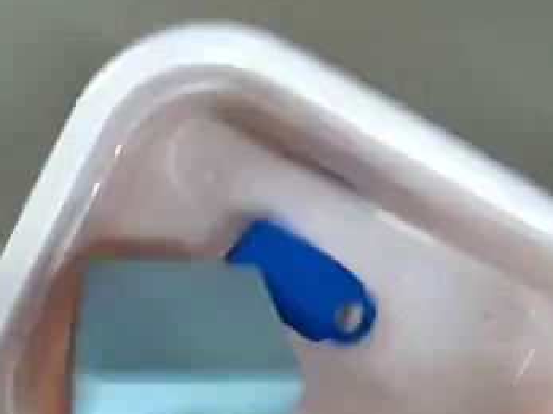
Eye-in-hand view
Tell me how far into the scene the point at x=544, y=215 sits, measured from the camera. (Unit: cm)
25.9

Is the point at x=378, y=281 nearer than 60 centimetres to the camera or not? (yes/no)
yes

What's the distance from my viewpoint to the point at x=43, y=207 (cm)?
23.8

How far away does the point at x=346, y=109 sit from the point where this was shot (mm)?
244

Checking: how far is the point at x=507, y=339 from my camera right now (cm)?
40.5

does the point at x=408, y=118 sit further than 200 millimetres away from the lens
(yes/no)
yes

